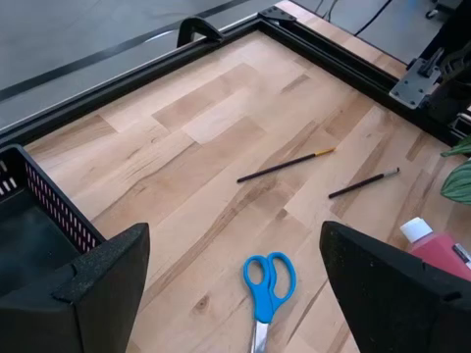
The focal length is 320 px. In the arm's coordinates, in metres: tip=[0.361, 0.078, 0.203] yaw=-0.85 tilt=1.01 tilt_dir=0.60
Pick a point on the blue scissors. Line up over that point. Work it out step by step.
Blue scissors: pixel (268, 284)
Spot straight below the gripper: (175, 346)
Offset right in the image ≈ 0.091 m
Offset up in the image ≈ 0.058 m
Image right, in the arm's axes = (cos(yaw), sin(yaw)) = (cos(-0.85), sin(-0.85)) = (0.660, -0.751)
Image up, in the arm's axes = (-sin(yaw), cos(yaw)) = (0.751, 0.660)
Move = offset right × image right + offset up × image up = 0.091 × (0.660, -0.751) + 0.058 × (0.751, 0.660) = (0.104, -0.030) m
New position = tip + move = (0.361, 0.078) + (0.104, -0.030) = (0.465, 0.048) m
Distance to move = √(0.104² + (-0.030)²) = 0.108 m
Lined up to begin with (within 0.02 m)? 0.108 ≥ 0.02, so no
